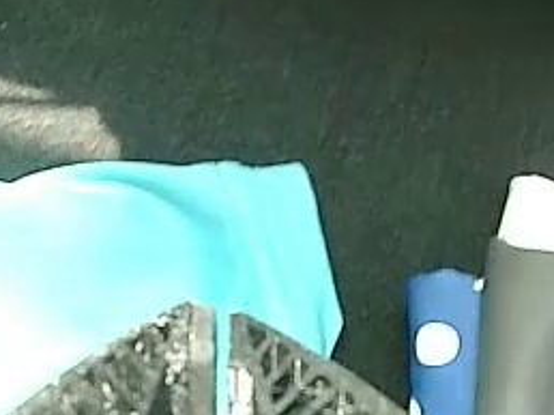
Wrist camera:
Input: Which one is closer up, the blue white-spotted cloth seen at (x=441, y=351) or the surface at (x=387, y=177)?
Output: the blue white-spotted cloth seen at (x=441, y=351)
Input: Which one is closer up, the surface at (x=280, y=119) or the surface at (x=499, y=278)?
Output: the surface at (x=499, y=278)
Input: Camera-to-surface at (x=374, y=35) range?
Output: 303 mm
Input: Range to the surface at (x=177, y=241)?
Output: 278 mm
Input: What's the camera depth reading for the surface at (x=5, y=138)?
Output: 288 mm
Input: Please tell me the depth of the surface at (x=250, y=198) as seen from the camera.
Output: 282 mm
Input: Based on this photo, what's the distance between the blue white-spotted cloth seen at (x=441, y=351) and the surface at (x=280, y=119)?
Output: 87 mm
